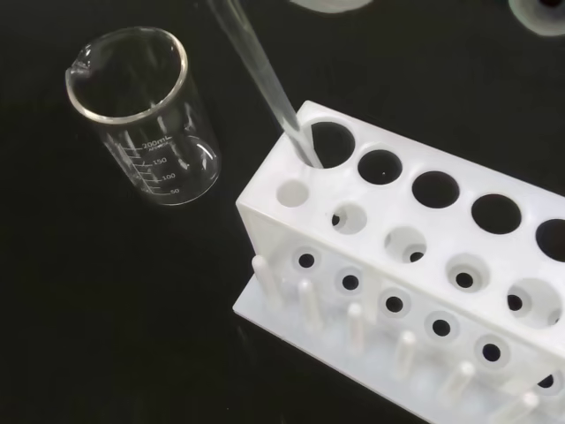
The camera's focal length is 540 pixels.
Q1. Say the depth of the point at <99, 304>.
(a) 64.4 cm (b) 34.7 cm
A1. (b) 34.7 cm

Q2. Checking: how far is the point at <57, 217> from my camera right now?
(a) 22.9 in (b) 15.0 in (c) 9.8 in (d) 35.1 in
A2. (b) 15.0 in

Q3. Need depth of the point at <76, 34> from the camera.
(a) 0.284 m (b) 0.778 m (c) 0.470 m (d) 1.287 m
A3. (c) 0.470 m

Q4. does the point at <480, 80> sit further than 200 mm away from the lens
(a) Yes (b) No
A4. (a) Yes

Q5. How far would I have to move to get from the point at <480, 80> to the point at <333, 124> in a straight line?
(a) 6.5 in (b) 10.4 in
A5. (a) 6.5 in

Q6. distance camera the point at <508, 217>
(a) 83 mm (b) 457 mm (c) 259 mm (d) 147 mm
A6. (c) 259 mm

